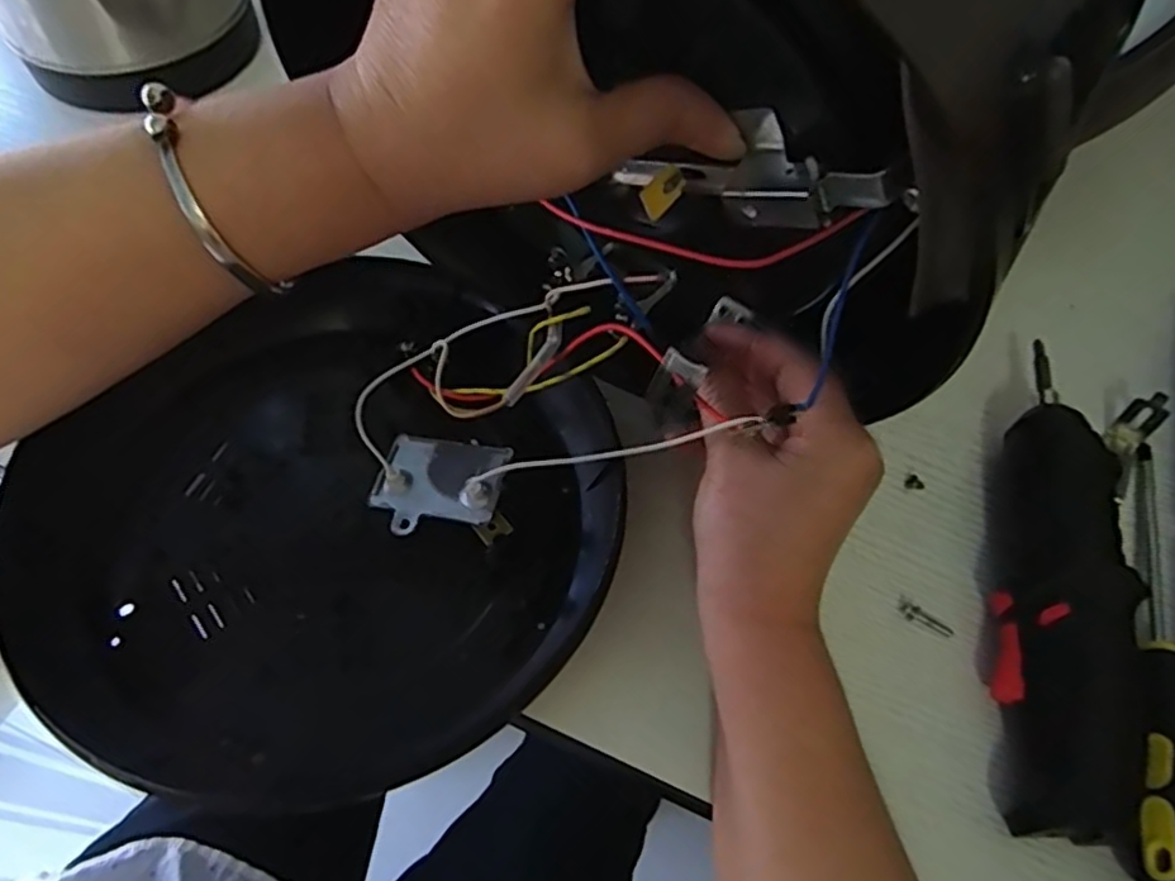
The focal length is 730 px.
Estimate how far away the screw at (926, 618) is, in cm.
32.9
